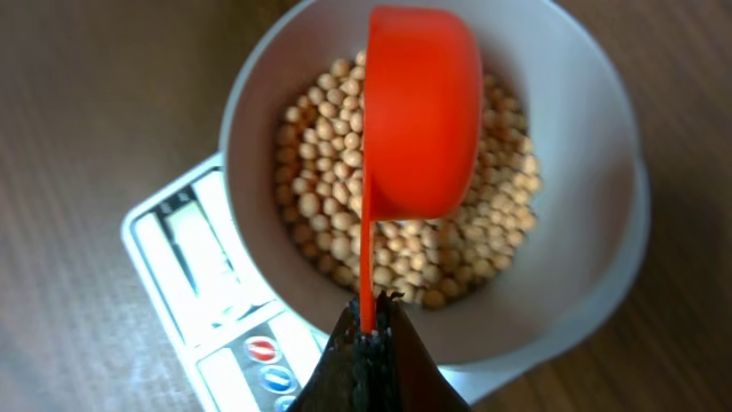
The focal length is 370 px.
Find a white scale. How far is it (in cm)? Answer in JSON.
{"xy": [247, 347], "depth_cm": 16.5}
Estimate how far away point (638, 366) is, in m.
0.17
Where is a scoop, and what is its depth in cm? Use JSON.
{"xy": [423, 96], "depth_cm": 8.9}
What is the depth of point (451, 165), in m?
0.09
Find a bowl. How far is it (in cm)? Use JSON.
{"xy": [530, 315], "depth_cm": 11.2}
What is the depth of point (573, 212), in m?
0.12
